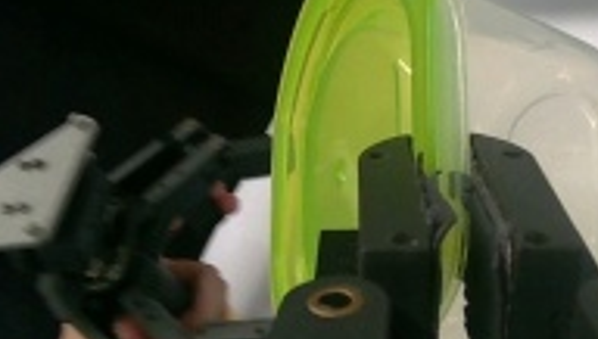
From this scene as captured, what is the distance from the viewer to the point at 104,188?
13.37 inches

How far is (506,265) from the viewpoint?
0.076 meters

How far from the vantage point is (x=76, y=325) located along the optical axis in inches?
12.51

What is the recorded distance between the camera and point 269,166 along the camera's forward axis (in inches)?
13.67

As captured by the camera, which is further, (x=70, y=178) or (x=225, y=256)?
(x=225, y=256)

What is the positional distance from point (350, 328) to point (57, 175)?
0.868 feet

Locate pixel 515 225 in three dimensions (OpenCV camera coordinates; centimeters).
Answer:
(2.6, 0.7, 7.9)

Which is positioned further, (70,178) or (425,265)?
(70,178)

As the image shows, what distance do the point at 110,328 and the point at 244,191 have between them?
233 mm

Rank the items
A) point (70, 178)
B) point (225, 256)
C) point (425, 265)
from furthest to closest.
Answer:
point (225, 256)
point (70, 178)
point (425, 265)

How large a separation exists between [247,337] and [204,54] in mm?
979

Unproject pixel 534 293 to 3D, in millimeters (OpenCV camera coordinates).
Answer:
(27, 14, 75)

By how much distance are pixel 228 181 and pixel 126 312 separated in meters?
0.081

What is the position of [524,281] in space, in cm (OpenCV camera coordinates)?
(2.6, 1.3, 7.4)

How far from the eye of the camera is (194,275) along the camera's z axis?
39.0 cm

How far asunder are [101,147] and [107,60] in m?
0.149

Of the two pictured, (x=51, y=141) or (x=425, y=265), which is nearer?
(x=425, y=265)

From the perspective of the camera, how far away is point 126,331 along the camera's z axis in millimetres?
314

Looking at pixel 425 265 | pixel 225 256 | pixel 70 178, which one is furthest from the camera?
pixel 225 256

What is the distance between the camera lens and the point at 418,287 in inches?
3.04

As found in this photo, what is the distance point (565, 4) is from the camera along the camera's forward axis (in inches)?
11.29

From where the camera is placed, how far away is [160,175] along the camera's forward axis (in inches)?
14.48

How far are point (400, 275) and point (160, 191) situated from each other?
0.285 metres
